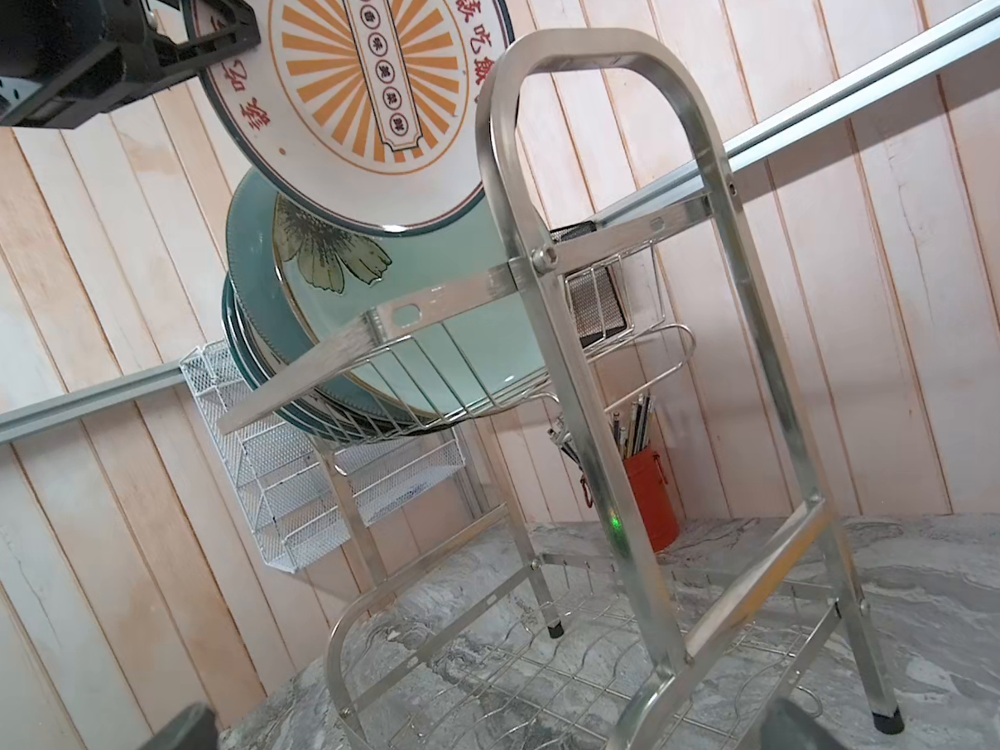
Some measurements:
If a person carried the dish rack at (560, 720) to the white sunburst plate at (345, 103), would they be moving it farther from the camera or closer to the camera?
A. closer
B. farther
A
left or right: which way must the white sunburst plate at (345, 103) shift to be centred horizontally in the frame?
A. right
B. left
A
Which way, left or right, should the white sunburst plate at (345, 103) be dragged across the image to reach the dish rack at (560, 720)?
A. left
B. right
B
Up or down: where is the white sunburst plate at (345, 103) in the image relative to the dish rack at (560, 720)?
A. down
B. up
B
